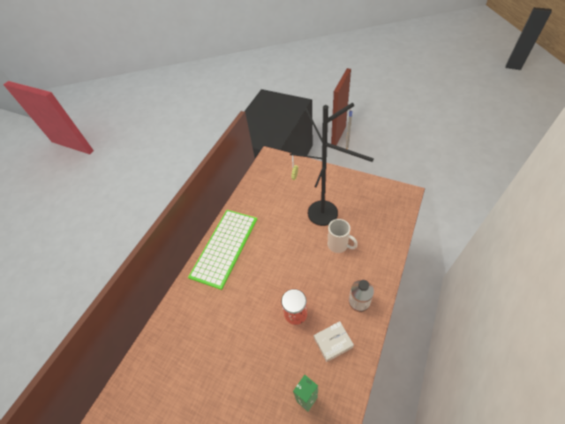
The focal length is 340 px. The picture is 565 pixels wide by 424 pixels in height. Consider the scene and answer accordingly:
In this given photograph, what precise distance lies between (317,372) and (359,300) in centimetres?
23.5

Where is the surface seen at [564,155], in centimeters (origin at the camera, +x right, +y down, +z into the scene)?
(67.4, -13.4, 80.6)

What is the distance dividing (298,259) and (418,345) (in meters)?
0.842

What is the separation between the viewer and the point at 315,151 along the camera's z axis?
2.373 m

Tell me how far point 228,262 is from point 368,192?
0.602 meters

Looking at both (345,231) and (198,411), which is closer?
(198,411)

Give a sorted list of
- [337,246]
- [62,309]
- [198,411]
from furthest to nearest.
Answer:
[62,309]
[337,246]
[198,411]

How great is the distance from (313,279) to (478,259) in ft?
2.045

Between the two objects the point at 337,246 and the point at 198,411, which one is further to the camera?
the point at 337,246

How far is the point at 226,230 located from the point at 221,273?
0.172 m

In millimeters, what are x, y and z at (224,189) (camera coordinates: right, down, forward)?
(-248, -97, 1449)

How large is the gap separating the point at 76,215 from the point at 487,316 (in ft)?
7.584

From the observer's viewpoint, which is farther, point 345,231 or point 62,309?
point 62,309

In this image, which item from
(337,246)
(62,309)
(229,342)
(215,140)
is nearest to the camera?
(229,342)

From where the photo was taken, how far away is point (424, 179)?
214.7cm

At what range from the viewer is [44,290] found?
6.244ft

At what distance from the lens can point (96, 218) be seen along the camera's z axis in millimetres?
2177

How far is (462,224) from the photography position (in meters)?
1.933

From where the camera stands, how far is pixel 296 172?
3.577 feet

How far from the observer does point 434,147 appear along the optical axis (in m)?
2.301

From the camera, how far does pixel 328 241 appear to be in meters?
1.157

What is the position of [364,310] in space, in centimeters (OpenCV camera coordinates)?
(25.2, 30.3, 104.0)

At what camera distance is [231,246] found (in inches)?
47.39
